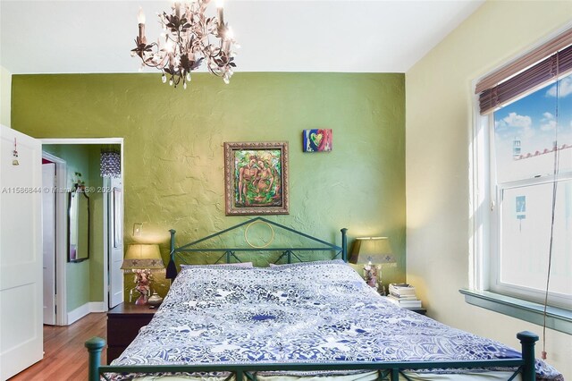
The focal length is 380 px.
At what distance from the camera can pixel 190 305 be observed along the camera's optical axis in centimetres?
254

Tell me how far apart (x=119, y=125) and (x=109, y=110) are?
18 cm

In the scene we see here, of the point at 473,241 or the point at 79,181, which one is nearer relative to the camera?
the point at 473,241

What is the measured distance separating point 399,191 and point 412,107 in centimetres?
82

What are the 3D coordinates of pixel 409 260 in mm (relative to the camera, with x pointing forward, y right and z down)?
(3639, 1195, 677)

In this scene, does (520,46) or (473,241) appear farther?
(473,241)

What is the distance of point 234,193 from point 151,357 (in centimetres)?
214

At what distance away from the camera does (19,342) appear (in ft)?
10.3

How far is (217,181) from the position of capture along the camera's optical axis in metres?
3.62

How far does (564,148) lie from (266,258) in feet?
8.05

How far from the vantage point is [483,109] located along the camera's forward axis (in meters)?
2.67

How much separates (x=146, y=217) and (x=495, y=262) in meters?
2.96

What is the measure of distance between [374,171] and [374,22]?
1.42 m

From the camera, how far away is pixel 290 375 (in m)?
1.50

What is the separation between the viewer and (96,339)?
4.80 ft

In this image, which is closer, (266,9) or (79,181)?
(266,9)

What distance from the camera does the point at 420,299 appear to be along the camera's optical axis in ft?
11.3

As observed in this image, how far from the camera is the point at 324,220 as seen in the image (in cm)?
366

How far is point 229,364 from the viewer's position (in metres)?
1.47

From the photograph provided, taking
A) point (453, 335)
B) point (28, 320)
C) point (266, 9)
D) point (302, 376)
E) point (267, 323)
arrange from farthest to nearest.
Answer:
1. point (28, 320)
2. point (266, 9)
3. point (267, 323)
4. point (453, 335)
5. point (302, 376)

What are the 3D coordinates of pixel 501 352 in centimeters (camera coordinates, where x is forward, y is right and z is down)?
(161, 92, 69)

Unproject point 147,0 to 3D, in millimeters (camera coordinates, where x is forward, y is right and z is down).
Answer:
(2490, -918, -1254)

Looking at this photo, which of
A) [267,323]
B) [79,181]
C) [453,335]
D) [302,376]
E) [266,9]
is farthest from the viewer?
[79,181]
